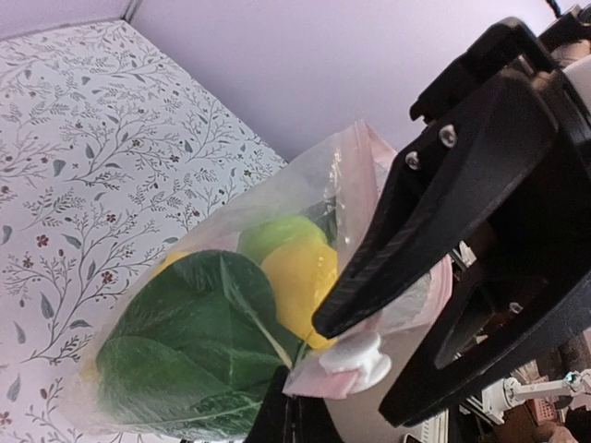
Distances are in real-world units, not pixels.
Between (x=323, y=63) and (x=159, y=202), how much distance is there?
1.572 ft

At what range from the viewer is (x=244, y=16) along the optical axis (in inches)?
25.50

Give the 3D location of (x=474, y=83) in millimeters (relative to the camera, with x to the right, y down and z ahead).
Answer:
(65, -48, 93)

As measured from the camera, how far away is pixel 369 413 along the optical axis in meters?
0.479

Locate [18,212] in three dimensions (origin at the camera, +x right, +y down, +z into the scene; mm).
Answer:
(-342, -6, 291)

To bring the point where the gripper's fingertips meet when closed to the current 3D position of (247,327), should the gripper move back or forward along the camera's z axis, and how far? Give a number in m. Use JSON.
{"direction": "forward", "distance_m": 0.021}

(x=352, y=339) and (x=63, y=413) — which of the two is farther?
(x=63, y=413)

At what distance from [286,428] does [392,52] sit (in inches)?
28.21

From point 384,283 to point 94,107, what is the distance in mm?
576

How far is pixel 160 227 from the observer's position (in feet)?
1.418

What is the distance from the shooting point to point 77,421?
0.222 metres

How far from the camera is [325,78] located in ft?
2.239

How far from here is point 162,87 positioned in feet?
2.005

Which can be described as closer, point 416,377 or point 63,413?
point 416,377

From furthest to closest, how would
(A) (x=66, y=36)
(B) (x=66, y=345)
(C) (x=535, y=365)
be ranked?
(C) (x=535, y=365), (A) (x=66, y=36), (B) (x=66, y=345)

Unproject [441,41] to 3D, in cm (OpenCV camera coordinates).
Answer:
(32.3, -37.9, 55.6)

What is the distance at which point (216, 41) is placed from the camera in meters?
0.698

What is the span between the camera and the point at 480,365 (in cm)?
6.5

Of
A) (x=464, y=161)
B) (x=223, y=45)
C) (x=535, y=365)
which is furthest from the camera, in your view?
(x=535, y=365)

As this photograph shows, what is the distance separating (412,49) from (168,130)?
53.8 cm

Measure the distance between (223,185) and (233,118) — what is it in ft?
0.759

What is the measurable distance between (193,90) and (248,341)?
0.700 meters

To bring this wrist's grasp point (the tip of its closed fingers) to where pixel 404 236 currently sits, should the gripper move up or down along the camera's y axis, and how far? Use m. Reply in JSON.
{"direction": "up", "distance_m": 0.047}

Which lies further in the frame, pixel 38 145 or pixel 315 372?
pixel 38 145

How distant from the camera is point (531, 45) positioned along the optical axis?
6.5cm

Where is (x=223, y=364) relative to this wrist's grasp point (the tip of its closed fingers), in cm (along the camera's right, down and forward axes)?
(-2.8, 0.7, 2.1)

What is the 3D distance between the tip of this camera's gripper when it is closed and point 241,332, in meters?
0.030
